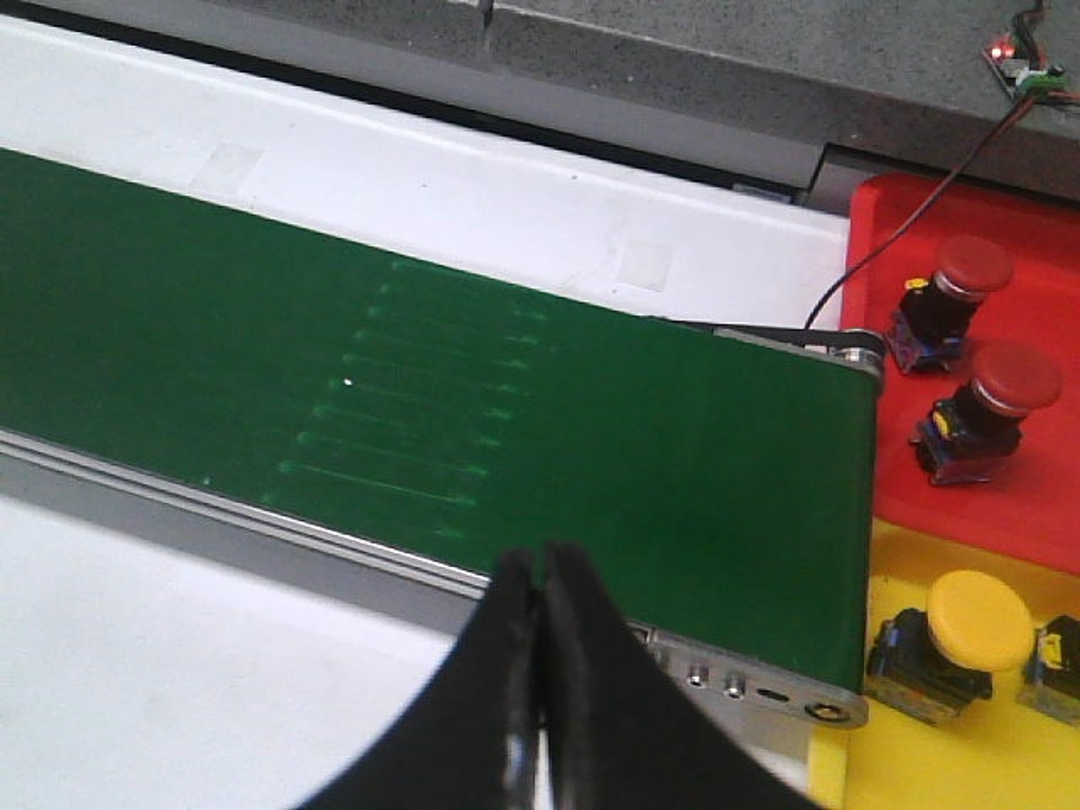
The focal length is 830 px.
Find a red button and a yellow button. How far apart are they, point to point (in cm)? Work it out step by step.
Red button: pixel (1018, 378), depth: about 37.0 cm
Yellow button: pixel (981, 623), depth: about 30.3 cm
Offset in the image plane: about 10.3 cm
Depth offset = 37.0 - 30.3 = 6.7 cm
Straight-line distance = sqrt(offset in the image plane^2 + depth offset^2) = sqrt(10.3^2 + 6.7^2) = 12.3 cm
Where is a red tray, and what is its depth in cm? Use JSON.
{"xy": [1021, 515], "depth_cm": 41.6}
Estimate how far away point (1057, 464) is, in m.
0.436
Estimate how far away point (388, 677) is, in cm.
35.7
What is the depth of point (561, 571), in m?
0.103
